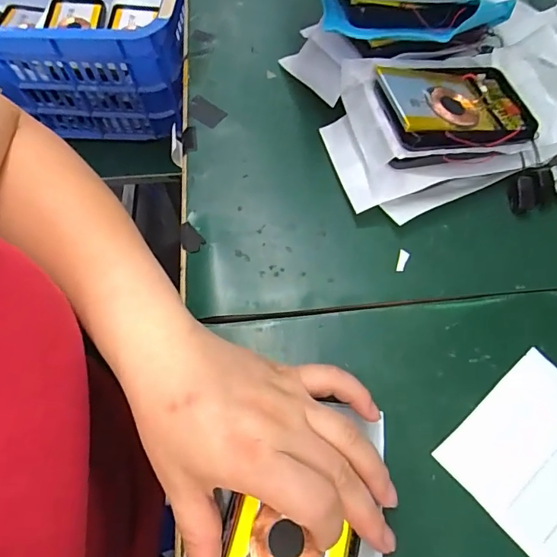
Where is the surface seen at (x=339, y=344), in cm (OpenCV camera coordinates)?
(4.1, 4.4, 29.8)

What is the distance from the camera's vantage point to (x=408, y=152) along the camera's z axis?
31.6 cm

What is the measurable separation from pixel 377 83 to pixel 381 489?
27.4cm

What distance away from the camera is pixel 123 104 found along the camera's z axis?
2.001ft

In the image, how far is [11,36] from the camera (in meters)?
0.525

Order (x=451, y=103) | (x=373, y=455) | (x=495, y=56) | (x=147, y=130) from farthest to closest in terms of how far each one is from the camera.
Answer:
1. (x=147, y=130)
2. (x=495, y=56)
3. (x=451, y=103)
4. (x=373, y=455)

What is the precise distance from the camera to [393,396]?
282 millimetres

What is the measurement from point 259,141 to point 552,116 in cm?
22.9

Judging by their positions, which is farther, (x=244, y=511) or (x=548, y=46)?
(x=548, y=46)

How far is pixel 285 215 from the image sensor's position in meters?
0.345

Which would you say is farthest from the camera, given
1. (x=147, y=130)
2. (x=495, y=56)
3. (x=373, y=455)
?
(x=147, y=130)

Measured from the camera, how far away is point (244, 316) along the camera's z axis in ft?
1.012

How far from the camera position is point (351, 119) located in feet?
1.155

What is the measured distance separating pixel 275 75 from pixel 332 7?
8.7cm

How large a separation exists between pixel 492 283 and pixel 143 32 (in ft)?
1.519

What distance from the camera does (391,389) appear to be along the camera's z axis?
0.285 meters

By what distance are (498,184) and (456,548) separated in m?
0.250

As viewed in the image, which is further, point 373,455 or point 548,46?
point 548,46

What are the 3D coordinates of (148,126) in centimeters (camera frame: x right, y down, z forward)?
(-18.6, -21.6, 64.1)

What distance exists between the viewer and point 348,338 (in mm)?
300

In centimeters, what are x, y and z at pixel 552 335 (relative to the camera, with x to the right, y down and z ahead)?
(17.9, 3.8, 29.5)

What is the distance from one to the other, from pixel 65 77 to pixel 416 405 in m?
0.574

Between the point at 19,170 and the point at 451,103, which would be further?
the point at 451,103
